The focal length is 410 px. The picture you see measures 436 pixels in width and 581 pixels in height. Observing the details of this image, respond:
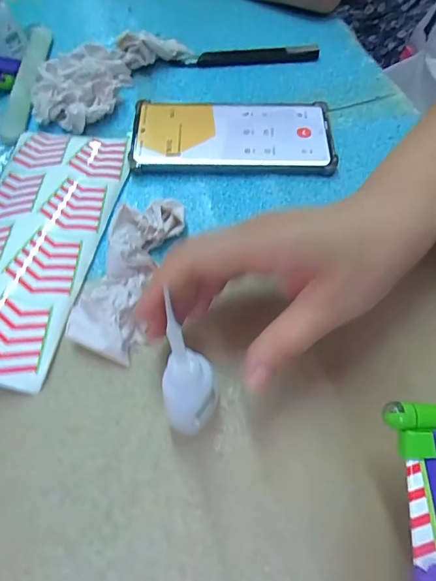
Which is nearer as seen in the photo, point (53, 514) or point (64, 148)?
point (53, 514)

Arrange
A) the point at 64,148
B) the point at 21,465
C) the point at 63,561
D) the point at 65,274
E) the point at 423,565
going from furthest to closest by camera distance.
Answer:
the point at 64,148, the point at 65,274, the point at 21,465, the point at 63,561, the point at 423,565

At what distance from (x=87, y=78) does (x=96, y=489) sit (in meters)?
0.333

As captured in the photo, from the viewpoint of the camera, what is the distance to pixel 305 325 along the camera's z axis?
7.66 inches

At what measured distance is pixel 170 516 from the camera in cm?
20.6

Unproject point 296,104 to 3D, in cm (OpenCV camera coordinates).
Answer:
(7.0, -16.5, 36.0)

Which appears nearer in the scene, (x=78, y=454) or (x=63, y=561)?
(x=63, y=561)

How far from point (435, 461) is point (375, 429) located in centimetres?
6.0

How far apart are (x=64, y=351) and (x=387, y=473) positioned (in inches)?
7.74

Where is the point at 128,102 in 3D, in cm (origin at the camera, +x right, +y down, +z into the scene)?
(-8.5, -18.0, 38.9)

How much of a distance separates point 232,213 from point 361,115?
166 mm

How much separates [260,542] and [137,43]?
41.7 centimetres

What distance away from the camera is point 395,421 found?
17.5cm

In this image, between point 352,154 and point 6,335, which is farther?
point 352,154

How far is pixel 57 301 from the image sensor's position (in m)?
0.260

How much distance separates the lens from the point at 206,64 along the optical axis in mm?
412

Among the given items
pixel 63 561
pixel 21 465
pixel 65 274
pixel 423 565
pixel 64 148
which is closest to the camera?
pixel 423 565

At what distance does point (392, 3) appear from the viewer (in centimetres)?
60.5

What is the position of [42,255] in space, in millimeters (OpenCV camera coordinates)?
(-117, -23, 271)

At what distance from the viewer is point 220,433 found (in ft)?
0.742

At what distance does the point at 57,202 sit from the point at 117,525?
215mm

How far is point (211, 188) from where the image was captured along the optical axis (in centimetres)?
32.6

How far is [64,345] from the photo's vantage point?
0.252 metres
